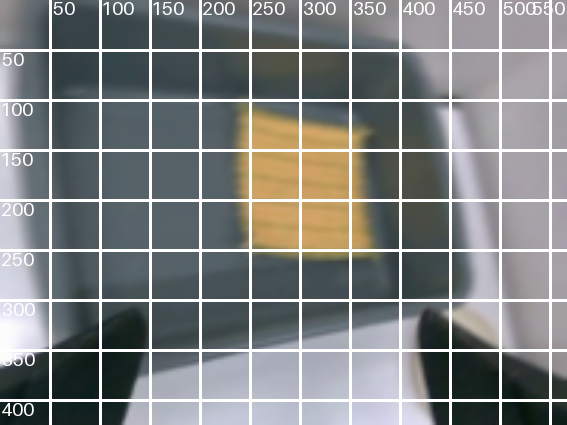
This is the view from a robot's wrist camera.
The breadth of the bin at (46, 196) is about 356mm.
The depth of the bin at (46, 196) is 388mm.
